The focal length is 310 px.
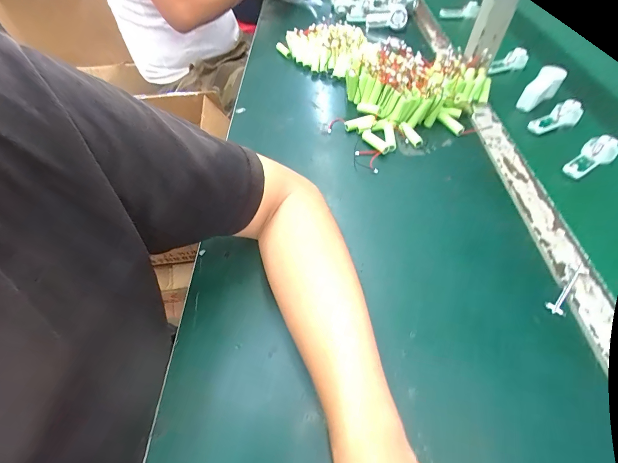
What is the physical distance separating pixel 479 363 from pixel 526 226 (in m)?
0.186

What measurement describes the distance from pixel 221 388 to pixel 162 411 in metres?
0.051

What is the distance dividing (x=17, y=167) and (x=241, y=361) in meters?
0.224

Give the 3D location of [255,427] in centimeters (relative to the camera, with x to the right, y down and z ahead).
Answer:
(-4.6, 16.8, 26.3)

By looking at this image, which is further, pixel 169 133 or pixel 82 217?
pixel 169 133

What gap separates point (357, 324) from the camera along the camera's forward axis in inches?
10.49

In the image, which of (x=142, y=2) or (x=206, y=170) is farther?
(x=142, y=2)

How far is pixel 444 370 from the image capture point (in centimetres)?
28.9

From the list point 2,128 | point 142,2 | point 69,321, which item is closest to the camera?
point 2,128

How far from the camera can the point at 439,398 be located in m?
0.272

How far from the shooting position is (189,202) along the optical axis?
0.818 ft

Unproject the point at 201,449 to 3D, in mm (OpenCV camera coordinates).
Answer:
(-89, 181, 254)

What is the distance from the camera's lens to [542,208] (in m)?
0.393

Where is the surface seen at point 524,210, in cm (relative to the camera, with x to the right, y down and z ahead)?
(27.6, -2.7, 39.1)

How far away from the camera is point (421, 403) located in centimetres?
26.6

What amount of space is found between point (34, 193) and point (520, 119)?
687 millimetres

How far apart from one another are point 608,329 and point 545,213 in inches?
5.87

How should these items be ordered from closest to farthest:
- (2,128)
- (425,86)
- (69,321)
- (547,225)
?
1. (2,128)
2. (69,321)
3. (547,225)
4. (425,86)

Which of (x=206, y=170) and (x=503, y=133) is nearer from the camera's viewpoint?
(x=206, y=170)

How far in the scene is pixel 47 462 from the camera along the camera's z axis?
0.223 m

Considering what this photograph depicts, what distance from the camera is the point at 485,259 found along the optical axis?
365 mm

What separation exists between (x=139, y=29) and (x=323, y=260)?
0.847m

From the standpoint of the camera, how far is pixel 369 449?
0.698 ft
